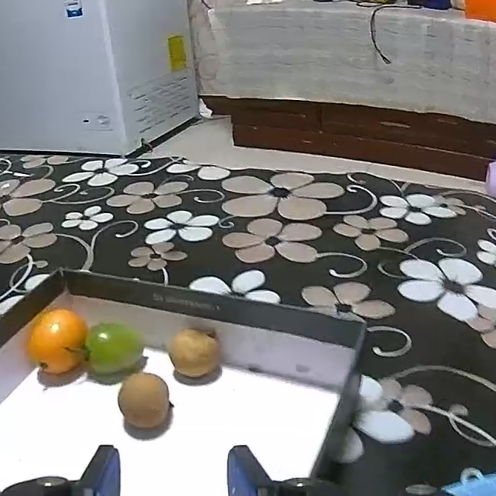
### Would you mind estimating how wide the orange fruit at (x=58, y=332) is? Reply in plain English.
Somewhere near 30 mm.

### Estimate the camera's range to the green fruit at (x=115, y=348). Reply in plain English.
Approximately 280 mm.

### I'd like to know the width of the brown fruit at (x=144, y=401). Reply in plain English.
About 23 mm across.

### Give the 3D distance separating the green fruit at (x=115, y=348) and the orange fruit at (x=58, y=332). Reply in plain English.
They're about 32 mm apart.

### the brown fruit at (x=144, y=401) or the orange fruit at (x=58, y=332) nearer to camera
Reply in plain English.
That's the brown fruit.

